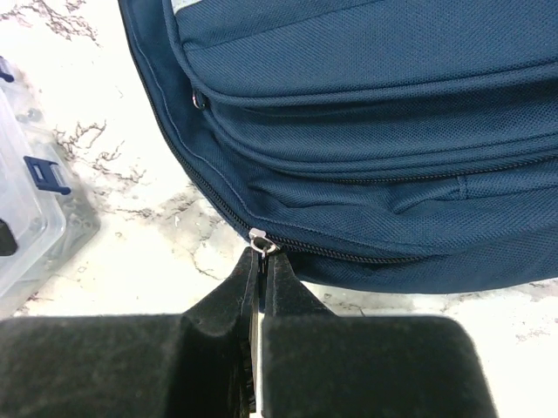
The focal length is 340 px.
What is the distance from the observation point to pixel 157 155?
0.241 metres

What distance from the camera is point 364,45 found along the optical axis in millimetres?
123

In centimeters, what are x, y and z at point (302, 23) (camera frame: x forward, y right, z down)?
(13.2, 0.8, -7.3)

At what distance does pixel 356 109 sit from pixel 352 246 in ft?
0.179

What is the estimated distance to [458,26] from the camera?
111 mm

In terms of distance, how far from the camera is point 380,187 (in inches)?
5.79

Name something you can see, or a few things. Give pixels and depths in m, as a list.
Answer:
- bag (365, 130): 0.139 m

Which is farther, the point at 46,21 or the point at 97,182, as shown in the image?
the point at 46,21

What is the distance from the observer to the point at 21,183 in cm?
22.1

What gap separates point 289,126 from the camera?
0.499 ft

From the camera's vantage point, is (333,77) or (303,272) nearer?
(333,77)

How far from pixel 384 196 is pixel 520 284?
0.073 m

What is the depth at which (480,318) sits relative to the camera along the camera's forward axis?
0.165 meters

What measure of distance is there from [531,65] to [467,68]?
0.059ft

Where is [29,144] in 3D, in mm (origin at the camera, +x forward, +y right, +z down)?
(241, -180, -48)

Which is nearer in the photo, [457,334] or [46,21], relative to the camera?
[457,334]

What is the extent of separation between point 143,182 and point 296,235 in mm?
151

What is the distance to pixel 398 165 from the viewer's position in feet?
0.446
